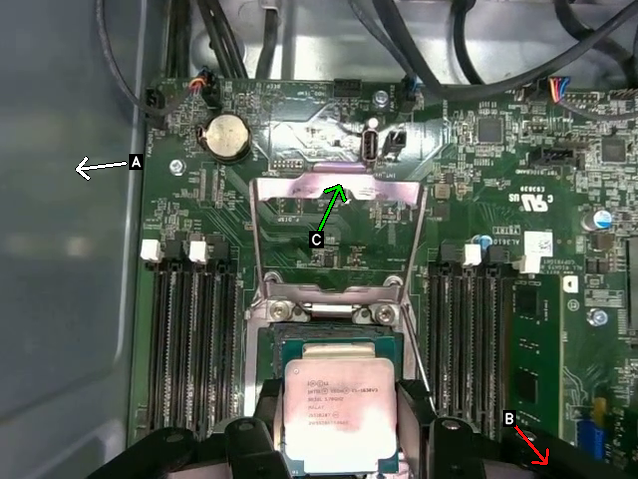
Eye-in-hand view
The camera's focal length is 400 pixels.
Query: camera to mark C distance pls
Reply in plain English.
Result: Its depth is about 180 millimeters.
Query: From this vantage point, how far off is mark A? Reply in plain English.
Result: Roughly 140 millimeters.
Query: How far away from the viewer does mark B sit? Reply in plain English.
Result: Mark B sits about 97 millimeters away.
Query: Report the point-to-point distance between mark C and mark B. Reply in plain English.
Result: About 125 millimeters apart.
